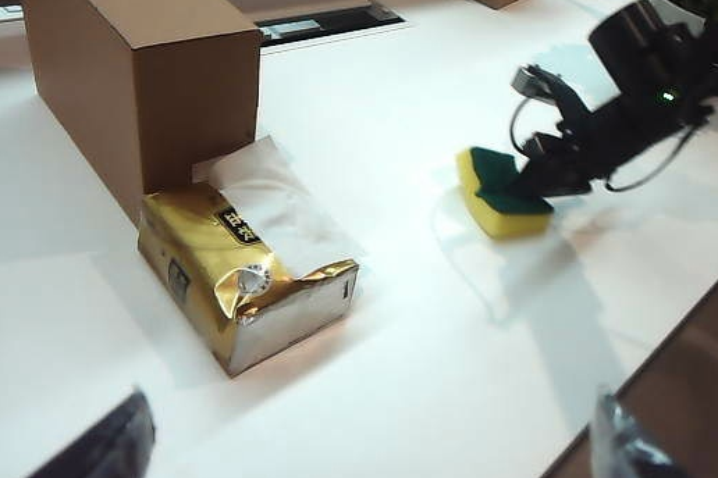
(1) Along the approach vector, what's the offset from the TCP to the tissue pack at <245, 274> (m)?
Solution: 0.264 metres along the approach axis.
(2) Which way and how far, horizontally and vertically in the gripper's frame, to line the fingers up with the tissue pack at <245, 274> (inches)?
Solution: You'd move 4.6 inches to the left and 7.3 inches down.
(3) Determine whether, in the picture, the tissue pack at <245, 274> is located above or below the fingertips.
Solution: In the picture, the tissue pack at <245, 274> is above the fingertips.
